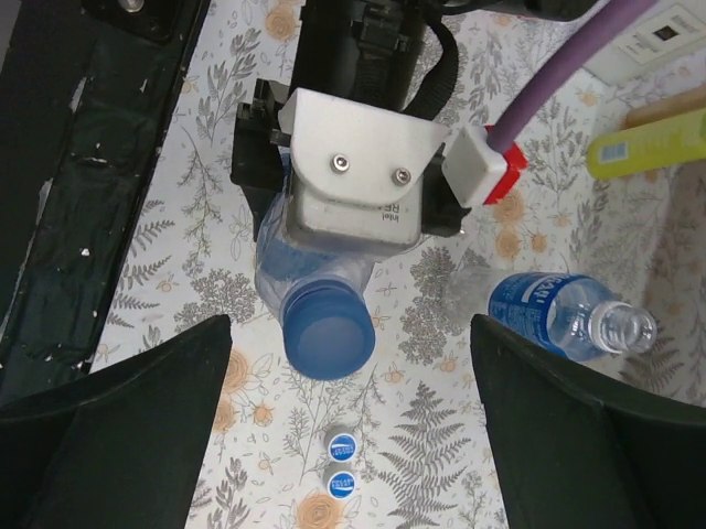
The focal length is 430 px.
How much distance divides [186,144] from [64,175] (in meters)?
0.101

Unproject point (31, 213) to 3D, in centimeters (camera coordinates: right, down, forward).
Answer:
(-26.1, -4.5, 34.7)

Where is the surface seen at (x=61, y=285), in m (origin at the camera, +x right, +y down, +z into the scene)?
(-0.244, 0.014, 0.358)

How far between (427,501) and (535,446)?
16.21 inches

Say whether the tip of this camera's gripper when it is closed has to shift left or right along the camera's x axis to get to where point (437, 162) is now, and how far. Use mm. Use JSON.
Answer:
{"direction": "right", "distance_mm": 29}

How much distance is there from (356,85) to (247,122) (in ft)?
0.206

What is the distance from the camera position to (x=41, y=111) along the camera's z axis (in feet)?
1.135

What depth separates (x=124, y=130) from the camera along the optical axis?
364 mm

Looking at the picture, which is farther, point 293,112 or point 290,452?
point 290,452

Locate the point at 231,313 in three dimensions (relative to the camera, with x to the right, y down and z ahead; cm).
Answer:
(-11.0, 4.0, 39.1)

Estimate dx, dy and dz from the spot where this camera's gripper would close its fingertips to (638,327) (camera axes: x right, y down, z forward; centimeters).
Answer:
(16.8, 1.5, 10.2)

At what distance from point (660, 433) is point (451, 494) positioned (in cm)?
46.1

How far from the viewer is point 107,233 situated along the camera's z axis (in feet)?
1.200

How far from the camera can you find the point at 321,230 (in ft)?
0.424

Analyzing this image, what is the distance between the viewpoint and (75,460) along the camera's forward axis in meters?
0.067

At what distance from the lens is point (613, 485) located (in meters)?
0.067

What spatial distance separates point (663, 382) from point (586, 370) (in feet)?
1.813

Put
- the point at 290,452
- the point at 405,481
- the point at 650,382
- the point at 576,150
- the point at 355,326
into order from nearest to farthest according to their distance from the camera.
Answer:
the point at 355,326
the point at 290,452
the point at 405,481
the point at 576,150
the point at 650,382

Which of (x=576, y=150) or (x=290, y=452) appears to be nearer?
(x=290, y=452)

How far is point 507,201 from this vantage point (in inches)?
17.97

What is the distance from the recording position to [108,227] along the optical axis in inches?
14.41

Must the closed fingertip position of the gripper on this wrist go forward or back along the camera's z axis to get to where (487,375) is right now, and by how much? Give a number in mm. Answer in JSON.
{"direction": "back", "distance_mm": 20}

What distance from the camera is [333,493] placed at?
40.8 centimetres

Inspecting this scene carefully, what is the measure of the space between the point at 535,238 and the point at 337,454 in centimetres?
30.3

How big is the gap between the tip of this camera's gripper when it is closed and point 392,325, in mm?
287

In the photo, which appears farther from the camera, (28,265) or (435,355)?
(435,355)

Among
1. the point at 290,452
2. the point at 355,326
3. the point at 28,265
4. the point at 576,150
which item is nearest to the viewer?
the point at 355,326
